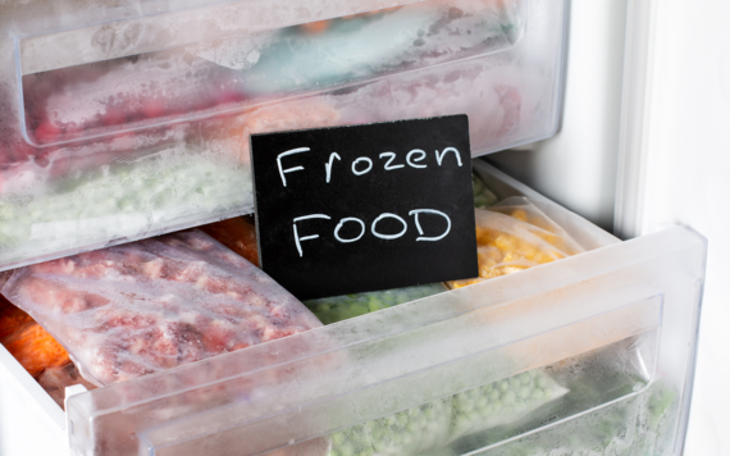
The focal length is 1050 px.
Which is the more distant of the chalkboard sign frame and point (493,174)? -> Point (493,174) lies farther out.
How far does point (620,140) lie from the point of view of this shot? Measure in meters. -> The depth is 0.759 m.
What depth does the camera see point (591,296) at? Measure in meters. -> It's 0.672 m away.
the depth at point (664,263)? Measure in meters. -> Approximately 0.692 m.
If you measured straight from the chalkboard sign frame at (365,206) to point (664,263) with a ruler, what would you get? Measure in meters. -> I'd say 0.200 m.
